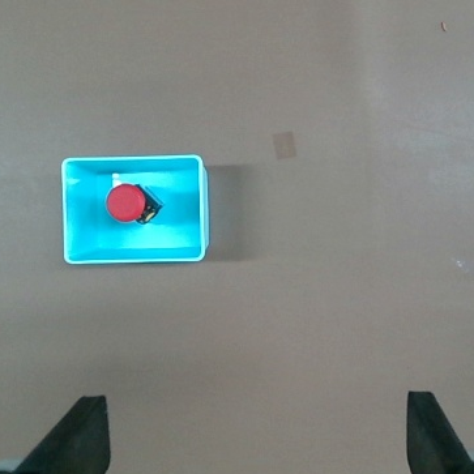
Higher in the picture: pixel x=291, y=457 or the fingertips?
the fingertips
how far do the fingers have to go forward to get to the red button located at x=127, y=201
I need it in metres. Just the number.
0.347
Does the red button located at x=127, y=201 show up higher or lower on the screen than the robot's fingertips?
higher
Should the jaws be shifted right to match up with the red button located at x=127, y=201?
no
